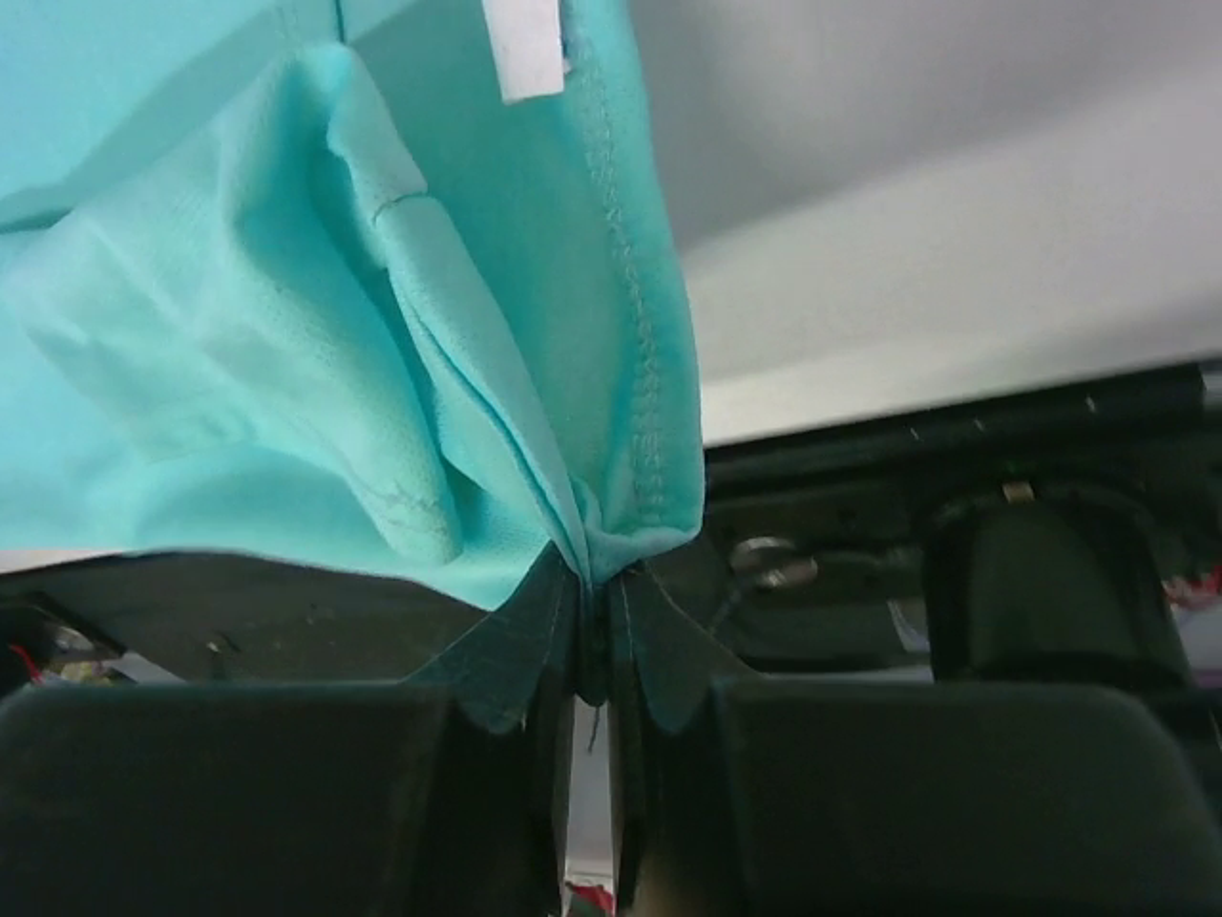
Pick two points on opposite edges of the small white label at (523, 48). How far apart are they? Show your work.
Real size ~ 1.3 cm
Endpoints: (493, 52), (560, 45)
Size in the image = sqrt((560 - 493)**2 + (52 - 45)**2) = 67 px
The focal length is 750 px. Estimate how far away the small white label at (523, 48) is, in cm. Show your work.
Depth = focal length * real size / size in the image = 750 * 1.3 / 67 = 14.6 cm
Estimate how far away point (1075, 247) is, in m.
0.168
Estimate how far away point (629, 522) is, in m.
0.142
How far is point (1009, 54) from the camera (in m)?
0.142
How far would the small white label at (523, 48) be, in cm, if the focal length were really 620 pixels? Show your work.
Depth = focal length * real size / size in the image = 620 * 1.3 / 67 = 12.0 cm
